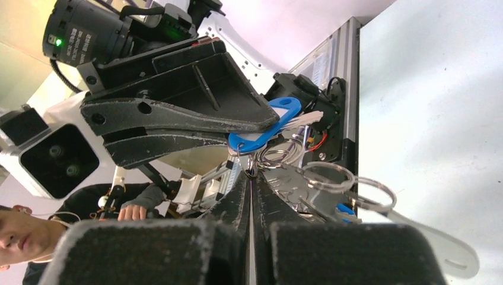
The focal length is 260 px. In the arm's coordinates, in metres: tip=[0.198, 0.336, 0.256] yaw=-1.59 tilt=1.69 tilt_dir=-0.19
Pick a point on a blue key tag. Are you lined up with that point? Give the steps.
Blue key tag: at (285, 105)
Where the gripper would land if lowered straight down: (464, 281)
Gap right in the image ~ 0.040 m (as if seen from straight overhead; perspective puts the point's pixel left of the landing spot)
Gap up in the image ~ 0.015 m
Image right, in the arm's axes = (cos(yaw), sin(yaw)) = (cos(-1.59), sin(-1.59)) = (-0.019, -1.000)
Image up, in the arm's axes = (-sin(yaw), cos(yaw)) = (1.000, -0.019)
Move = gap right * image right + gap up * image up = 0.040 * (-0.019, -1.000) + 0.015 * (1.000, -0.019) = (0.014, -0.040) m
Goal = tip + move = (0.198, 0.336) + (0.014, -0.040) = (0.212, 0.296) m
Length of the move = sqrt(0.014**2 + (-0.040)**2) = 0.042 m
Lined up (within 0.02 m)? 0.042 >= 0.02, so no
